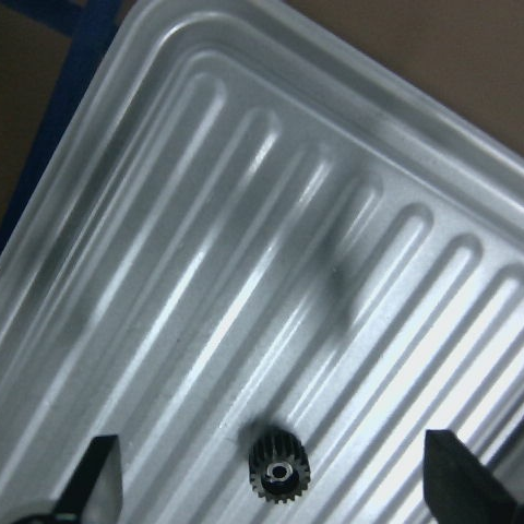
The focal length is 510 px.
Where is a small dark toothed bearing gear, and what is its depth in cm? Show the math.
Position in the image: (278, 464)
Edge pixels: (249, 466), (308, 466)
Apparent span = 308 − 249 = 59 px
True span ≈ 2.1 cm
Depth = focal length × true span / apparent span = 510 × 2.1 / 59 = 18.2 cm
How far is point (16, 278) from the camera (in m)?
0.176
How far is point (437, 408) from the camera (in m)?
0.187
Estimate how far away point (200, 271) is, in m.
0.176
